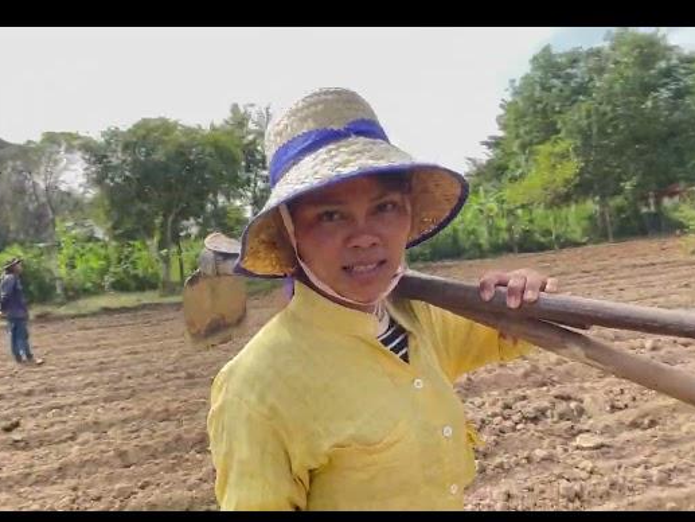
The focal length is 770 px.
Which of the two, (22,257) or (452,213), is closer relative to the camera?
(452,213)

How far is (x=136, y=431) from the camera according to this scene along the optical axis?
4.23 meters

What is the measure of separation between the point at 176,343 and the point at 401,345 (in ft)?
17.6

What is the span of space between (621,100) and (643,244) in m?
1.56

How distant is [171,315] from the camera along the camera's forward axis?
7350 mm

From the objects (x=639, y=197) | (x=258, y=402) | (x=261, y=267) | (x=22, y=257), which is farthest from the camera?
(x=639, y=197)

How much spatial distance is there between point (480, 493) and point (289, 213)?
96.5 inches

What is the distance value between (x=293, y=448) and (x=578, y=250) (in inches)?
335

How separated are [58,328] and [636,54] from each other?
646cm

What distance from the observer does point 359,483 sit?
815mm

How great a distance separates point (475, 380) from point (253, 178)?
3.17m

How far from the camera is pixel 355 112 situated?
0.94 metres

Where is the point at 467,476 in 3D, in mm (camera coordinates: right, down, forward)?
(147, 266, 945)

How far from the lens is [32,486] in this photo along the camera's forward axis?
3.61 m

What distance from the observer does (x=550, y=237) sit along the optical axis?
9.02 meters

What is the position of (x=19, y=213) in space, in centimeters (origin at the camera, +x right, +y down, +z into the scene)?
(-301, -44, 711)

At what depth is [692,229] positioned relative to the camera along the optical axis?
26.7 feet

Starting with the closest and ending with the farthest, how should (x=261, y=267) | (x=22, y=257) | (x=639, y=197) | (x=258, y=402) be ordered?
(x=258, y=402) < (x=261, y=267) < (x=22, y=257) < (x=639, y=197)

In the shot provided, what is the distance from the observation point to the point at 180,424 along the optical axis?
4.26 meters

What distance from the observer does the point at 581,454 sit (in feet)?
11.0

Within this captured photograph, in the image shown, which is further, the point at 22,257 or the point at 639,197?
the point at 639,197

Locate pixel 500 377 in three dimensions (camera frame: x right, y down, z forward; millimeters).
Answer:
(889, 675, 4460)

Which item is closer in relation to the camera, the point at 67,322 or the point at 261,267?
the point at 261,267
